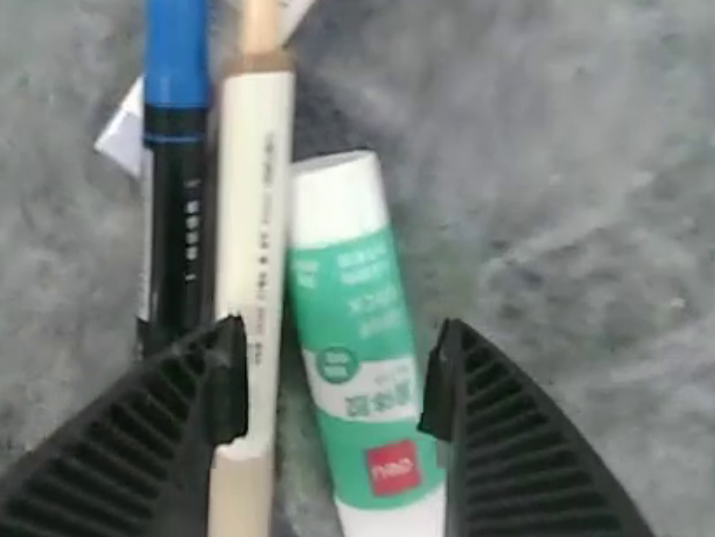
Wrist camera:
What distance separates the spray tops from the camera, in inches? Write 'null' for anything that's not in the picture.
null
Where in the image can you see the green glue stick? Write 'null' for anything that's not in the picture.
<354, 263>
Q: distance between the spot at pixel <207, 245> and the spot at pixel <565, 93>, in inches?
2.8 in.
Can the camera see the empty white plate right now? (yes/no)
No.
Order the beige pen and the spot at pixel <628, 137> by distance to the camera: which is closest? Write 'null' for anything that's not in the picture.
The beige pen.
